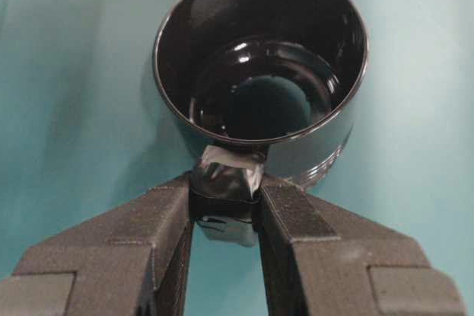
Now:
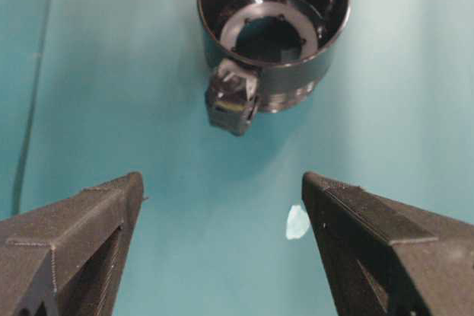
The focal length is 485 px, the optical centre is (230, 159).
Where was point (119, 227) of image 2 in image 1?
on the gripper
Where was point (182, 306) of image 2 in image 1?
out of view
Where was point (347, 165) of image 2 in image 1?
hidden
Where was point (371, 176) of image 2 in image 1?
hidden
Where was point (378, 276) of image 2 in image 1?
on the gripper
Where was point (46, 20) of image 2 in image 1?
out of view
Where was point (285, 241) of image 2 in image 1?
out of view
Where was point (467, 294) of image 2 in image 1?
on the gripper
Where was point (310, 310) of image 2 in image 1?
out of view
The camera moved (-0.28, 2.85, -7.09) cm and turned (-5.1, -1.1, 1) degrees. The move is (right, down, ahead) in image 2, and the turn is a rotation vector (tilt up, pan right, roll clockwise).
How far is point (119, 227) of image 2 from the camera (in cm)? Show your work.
Same point in image 1: it moves with the camera, so can't triangulate
Estimated depth ≈ 14.1 cm
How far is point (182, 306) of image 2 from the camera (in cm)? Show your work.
Same point in image 1: out of view, so can't triangulate
Estimated depth ≈ 24.9 cm
